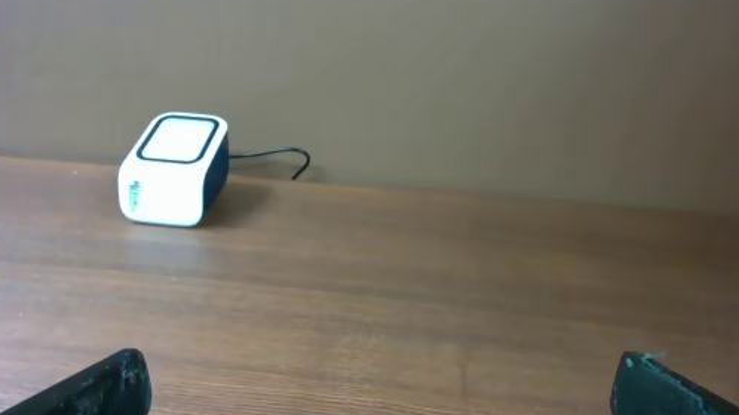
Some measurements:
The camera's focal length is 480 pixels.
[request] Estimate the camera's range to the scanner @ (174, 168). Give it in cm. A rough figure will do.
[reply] Its depth is about 50 cm.
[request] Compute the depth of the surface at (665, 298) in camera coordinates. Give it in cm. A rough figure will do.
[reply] It's about 45 cm away.
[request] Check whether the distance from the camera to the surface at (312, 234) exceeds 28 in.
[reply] no
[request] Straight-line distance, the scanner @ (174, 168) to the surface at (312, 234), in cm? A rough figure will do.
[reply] The distance is about 16 cm.
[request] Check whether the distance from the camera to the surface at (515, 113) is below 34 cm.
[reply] no
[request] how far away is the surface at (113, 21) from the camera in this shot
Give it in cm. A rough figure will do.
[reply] The surface at (113, 21) sits about 58 cm away.
